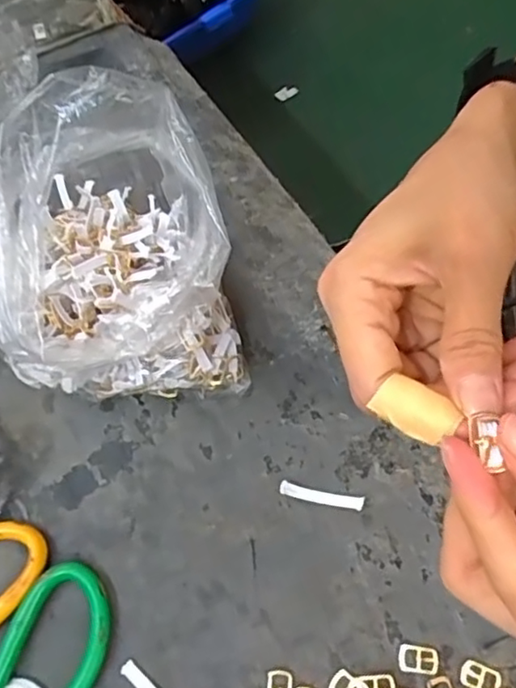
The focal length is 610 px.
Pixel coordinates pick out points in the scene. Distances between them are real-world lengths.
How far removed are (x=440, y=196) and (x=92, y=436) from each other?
0.240 meters

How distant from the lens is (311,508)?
0.332 meters

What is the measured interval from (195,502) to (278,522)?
0.047 m

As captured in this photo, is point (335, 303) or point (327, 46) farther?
point (327, 46)

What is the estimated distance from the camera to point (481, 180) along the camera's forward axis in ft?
0.686

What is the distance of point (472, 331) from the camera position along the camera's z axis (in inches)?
7.75

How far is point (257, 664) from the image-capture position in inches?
11.97

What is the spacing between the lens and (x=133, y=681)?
303 millimetres

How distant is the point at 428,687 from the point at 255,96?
1315 mm

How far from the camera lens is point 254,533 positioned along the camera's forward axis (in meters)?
0.330

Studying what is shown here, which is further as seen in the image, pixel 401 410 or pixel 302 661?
pixel 302 661

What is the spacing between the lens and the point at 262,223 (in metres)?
0.403

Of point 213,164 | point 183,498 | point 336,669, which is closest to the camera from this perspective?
point 336,669

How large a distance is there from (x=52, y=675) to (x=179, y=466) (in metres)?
0.117

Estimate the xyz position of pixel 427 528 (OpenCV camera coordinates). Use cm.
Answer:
(9.0, 9.8, 32.4)

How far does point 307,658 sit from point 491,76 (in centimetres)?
28.5

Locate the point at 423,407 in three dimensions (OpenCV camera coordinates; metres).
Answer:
(0.053, 0.020, 0.194)

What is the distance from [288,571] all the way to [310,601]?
1.8cm

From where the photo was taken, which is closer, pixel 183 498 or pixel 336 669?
pixel 336 669

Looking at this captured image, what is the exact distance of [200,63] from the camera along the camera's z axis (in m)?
1.311

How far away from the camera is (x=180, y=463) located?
348mm

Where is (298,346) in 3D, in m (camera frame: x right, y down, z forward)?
(0.025, 0.001, 0.370)

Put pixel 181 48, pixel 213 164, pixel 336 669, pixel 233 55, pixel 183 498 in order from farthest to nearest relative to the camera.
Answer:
pixel 233 55
pixel 181 48
pixel 213 164
pixel 183 498
pixel 336 669
